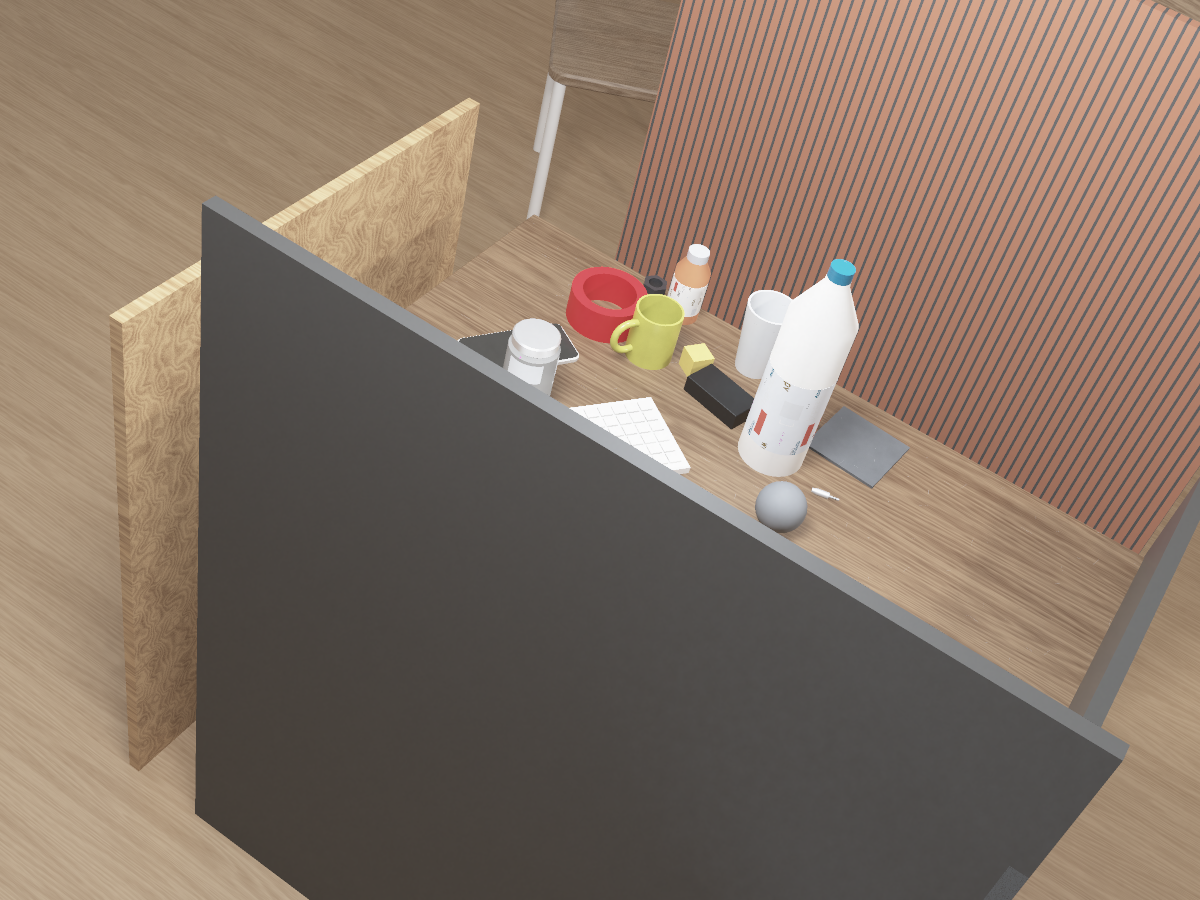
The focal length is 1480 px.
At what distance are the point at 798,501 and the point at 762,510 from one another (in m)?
0.045

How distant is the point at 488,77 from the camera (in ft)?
13.094

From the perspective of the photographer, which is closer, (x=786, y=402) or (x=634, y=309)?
(x=786, y=402)

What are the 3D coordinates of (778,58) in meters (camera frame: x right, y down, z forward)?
(0.272, -0.596, 2.257)

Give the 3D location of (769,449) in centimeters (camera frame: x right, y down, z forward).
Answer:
(21.5, -0.1, 188.2)

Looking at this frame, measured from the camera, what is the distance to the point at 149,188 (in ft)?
11.084

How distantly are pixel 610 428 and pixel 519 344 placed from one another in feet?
0.548

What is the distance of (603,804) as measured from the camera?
168.3 centimetres

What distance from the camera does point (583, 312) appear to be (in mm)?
2011

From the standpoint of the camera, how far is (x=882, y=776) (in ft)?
4.598

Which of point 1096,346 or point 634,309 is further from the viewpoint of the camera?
point 1096,346

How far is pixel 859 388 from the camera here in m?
2.505

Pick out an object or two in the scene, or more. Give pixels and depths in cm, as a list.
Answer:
- mug (651, 332): 196.7 cm
- jar (534, 353): 182.0 cm

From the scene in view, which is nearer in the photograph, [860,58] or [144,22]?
[860,58]

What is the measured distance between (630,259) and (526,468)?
1.242 m

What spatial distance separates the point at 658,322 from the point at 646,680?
0.658 m

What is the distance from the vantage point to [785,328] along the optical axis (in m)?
1.782

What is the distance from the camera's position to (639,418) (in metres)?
1.914
